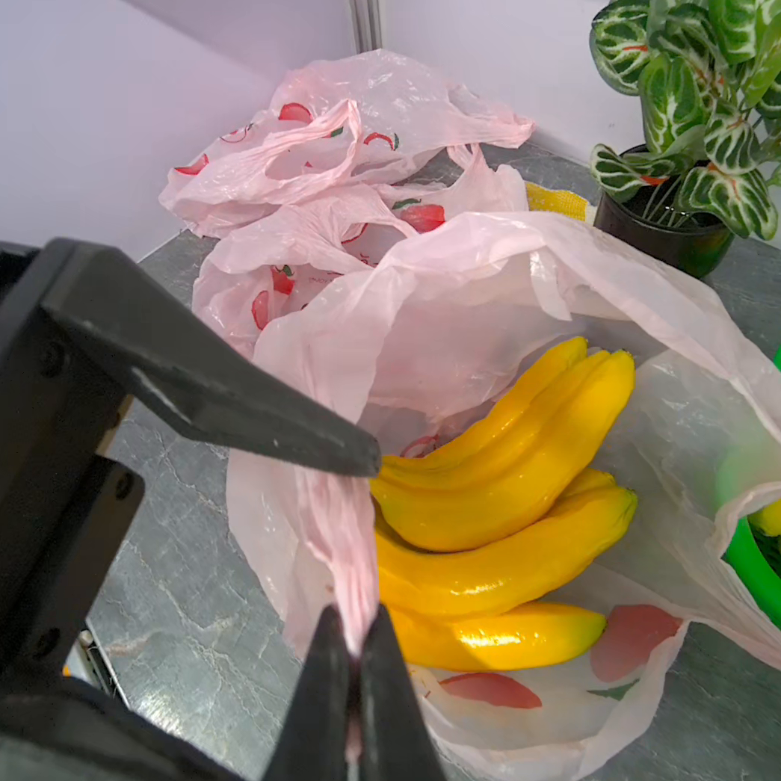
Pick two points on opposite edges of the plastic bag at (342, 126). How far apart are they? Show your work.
Real size ~ 39.5 cm
Endpoints: (168, 179), (465, 89)
Size in pixels = sqrt((465 - 168)**2 + (179 - 89)**2) = 310 px
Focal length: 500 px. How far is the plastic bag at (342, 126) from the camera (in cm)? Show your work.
Depth = focal length * real size / size in pixels = 500 * 39.5 / 310 = 63.7 cm
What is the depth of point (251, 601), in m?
0.41
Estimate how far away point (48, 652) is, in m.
0.10
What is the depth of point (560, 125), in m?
0.65
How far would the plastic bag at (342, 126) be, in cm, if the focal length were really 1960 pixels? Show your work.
Depth = focal length * real size / size in pixels = 1960 * 39.5 / 310 = 249.7 cm
